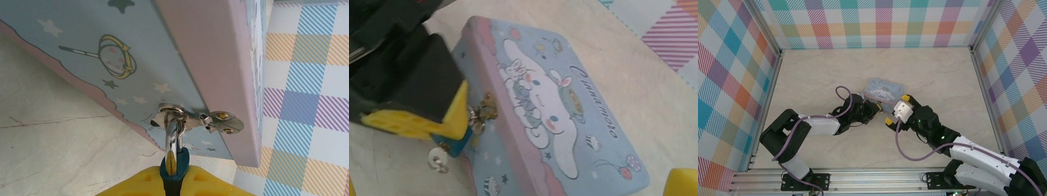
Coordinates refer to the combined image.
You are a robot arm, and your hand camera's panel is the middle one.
what's the side-to-side gap from the fingers to the key at (439,156)
(in centimetres) Roughly is fine.
4cm to the left.

How much farther forward along the gripper's axis is the key at (439,156) than the fingertips (centimetres)? Roughly is fine.
Roughly 9cm.

